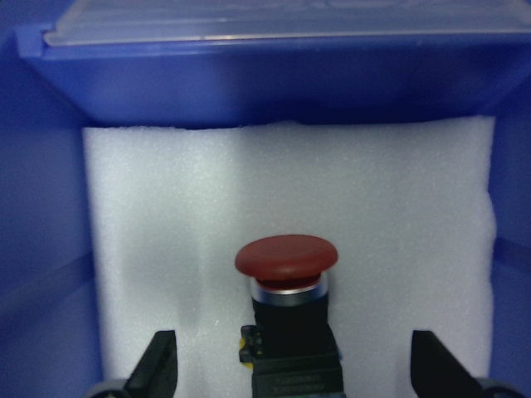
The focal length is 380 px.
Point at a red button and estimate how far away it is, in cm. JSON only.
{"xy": [284, 257], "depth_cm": 14.6}
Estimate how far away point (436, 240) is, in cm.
16.9
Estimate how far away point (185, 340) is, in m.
0.17
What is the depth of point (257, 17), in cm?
12.9
